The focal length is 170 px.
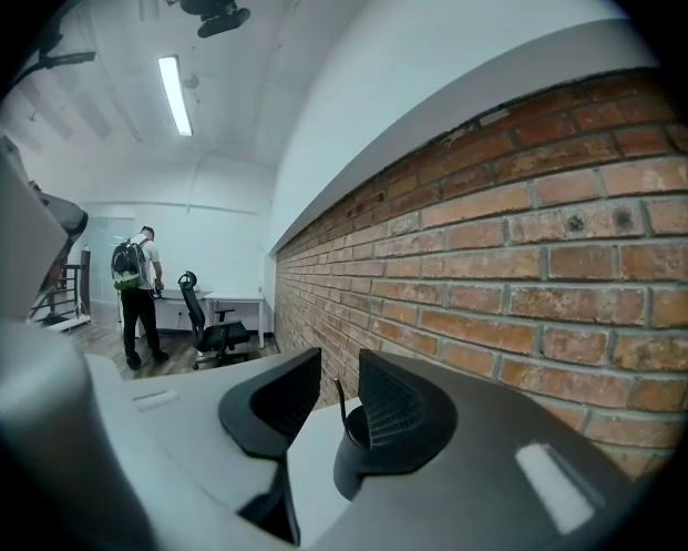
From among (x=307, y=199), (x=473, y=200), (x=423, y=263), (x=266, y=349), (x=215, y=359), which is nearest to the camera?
(x=473, y=200)

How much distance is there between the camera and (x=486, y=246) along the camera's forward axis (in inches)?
9.57

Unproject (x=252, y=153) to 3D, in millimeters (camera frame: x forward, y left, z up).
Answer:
(2263, 1556, 2065)

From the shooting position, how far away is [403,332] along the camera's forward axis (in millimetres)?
399

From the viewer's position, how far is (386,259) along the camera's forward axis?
475 mm

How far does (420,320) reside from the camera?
0.360 m

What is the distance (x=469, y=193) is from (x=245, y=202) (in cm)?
312.6

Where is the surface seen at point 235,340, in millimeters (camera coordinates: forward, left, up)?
(1448, 1077, -655)

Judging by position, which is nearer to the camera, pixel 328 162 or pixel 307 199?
pixel 328 162

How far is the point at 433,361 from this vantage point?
0.317 metres

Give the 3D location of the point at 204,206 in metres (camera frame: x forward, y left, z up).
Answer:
(2.174, 2.293, 1.123)

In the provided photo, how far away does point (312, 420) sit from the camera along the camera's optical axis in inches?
13.15

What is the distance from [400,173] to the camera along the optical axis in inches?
16.70

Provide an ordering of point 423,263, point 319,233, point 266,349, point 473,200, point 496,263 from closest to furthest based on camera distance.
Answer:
point 496,263, point 473,200, point 423,263, point 319,233, point 266,349

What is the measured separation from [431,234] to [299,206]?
27.89 inches

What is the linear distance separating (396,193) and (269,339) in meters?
2.765

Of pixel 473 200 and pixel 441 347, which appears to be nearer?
pixel 473 200

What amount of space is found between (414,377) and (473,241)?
1.010 feet

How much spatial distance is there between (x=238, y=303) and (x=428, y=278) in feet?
8.837

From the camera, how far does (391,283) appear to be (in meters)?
0.448

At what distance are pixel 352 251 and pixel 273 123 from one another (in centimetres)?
241.6

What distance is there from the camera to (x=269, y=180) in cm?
266.3

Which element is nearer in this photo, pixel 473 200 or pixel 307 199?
pixel 473 200
